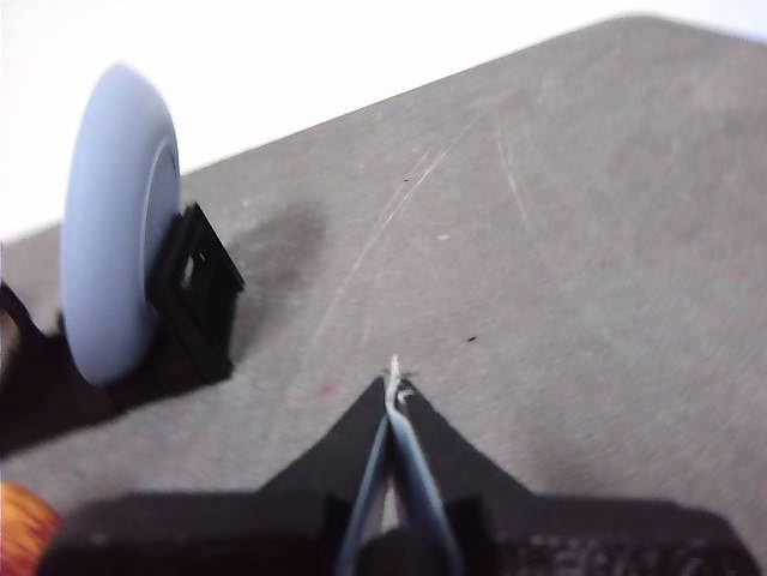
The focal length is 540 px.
Is moving up or moving down in the wrist cam view what aims the gripper at the apple at (22, 523)?
Down.
Right or left: which way to slide the gripper toward the apple at (22, 523)?
Left.
How far ahead along the tool axis is the apple at (22, 523) from the TCP? Measure in mm. No need to be exact.
~66 mm.
